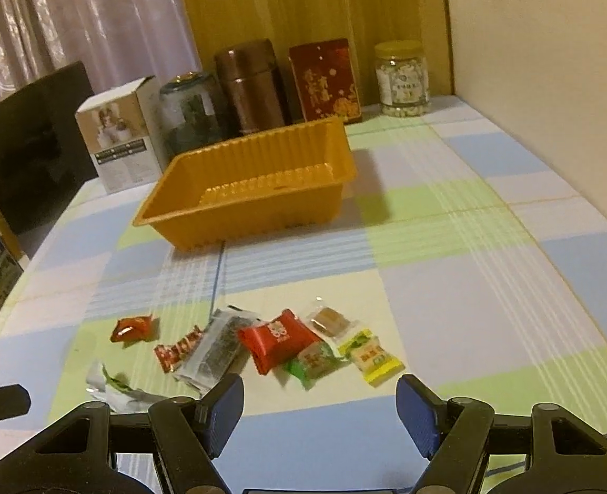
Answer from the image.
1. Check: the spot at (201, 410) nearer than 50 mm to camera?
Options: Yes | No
No
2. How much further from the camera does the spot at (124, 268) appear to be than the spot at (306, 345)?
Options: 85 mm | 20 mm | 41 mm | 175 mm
175 mm
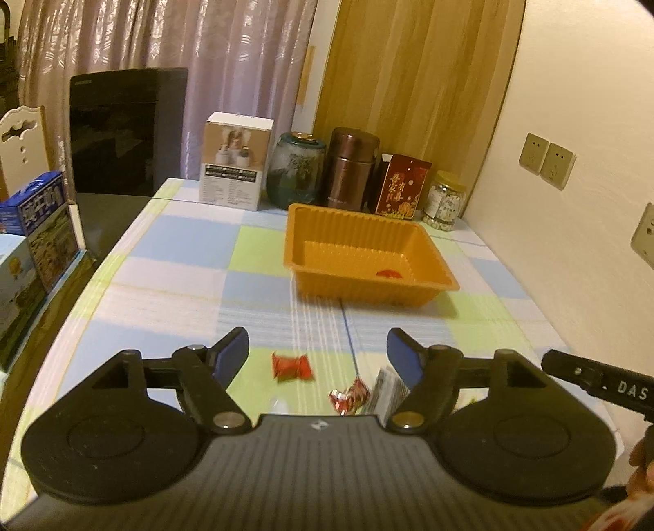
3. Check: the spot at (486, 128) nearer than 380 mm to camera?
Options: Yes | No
No
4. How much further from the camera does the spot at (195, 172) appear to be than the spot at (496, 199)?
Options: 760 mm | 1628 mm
760 mm
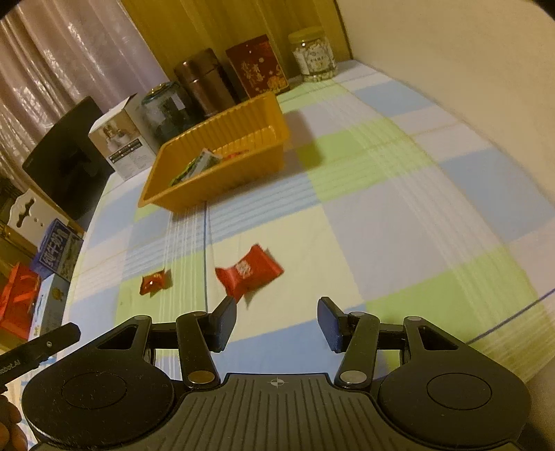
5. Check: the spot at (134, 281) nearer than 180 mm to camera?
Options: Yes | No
No
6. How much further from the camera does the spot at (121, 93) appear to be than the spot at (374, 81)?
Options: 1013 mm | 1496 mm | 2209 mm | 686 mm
686 mm
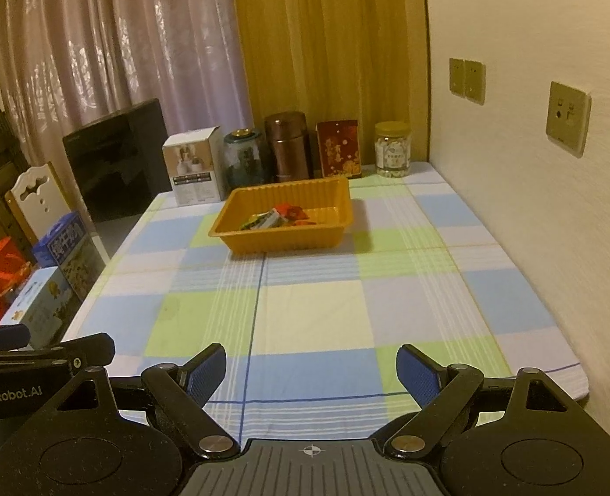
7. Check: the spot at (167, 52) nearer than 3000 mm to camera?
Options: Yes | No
Yes
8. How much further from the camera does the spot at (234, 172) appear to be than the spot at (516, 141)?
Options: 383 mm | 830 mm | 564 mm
383 mm
